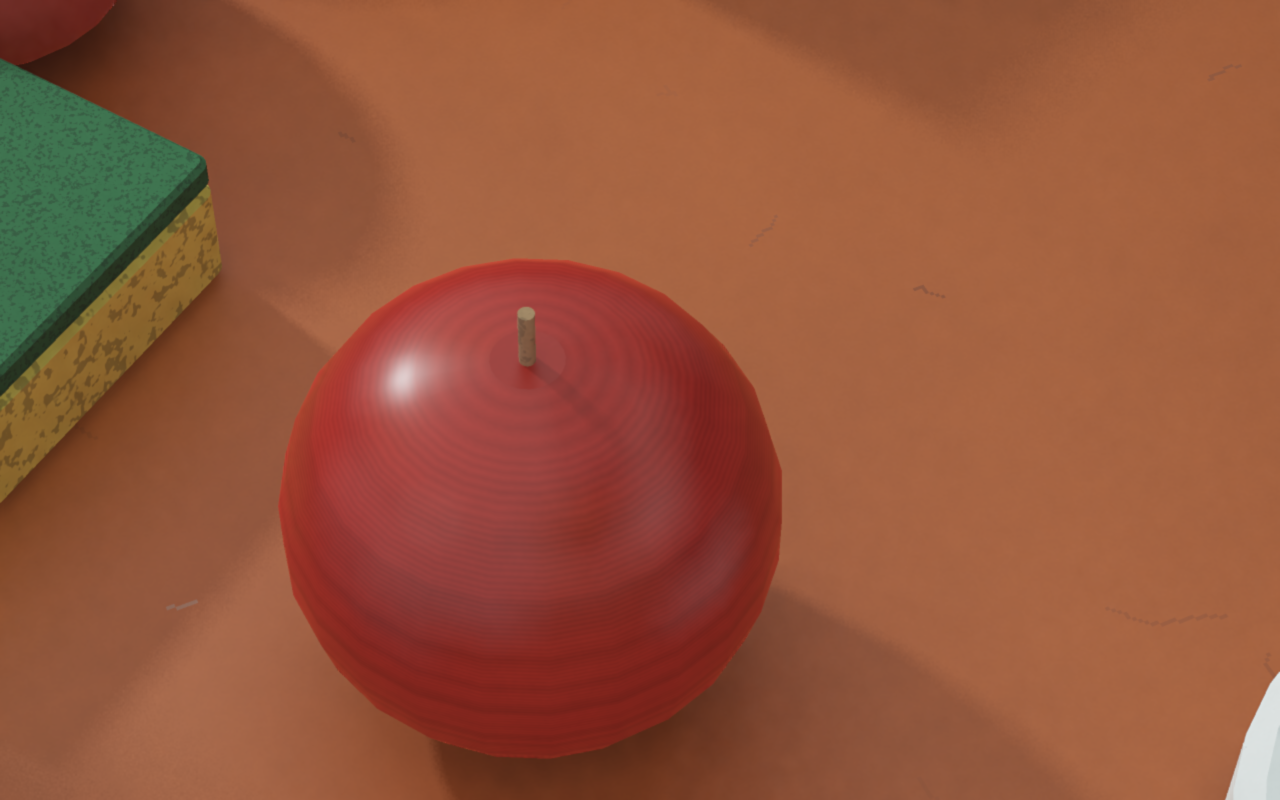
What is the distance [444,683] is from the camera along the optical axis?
0.422 meters

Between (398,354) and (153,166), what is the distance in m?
0.095

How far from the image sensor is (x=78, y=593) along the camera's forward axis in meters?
0.481

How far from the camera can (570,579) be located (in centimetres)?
41.2

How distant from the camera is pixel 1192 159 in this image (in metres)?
0.545

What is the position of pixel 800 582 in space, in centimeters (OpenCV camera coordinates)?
(2.7, 3.0, 48.4)

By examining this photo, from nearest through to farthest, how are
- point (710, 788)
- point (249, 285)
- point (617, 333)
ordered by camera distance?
point (617, 333), point (710, 788), point (249, 285)

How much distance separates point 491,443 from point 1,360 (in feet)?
0.337

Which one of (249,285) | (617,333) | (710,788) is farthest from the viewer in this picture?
(249,285)

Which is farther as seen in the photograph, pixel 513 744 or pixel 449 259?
pixel 449 259

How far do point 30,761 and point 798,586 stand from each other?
0.417 feet

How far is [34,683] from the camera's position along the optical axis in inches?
18.50

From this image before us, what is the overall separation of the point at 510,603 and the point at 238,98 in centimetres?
17.4

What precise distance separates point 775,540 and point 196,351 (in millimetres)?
127

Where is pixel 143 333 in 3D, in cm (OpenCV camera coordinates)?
(-8.6, -1.2, 50.8)

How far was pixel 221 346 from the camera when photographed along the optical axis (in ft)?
1.688

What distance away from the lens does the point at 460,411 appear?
41.7 centimetres

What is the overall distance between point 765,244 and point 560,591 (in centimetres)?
13.5

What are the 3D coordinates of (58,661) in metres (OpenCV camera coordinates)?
(-0.094, 0.042, 0.473)

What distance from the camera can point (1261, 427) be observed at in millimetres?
505

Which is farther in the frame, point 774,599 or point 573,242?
point 573,242

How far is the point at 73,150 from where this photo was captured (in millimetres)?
503
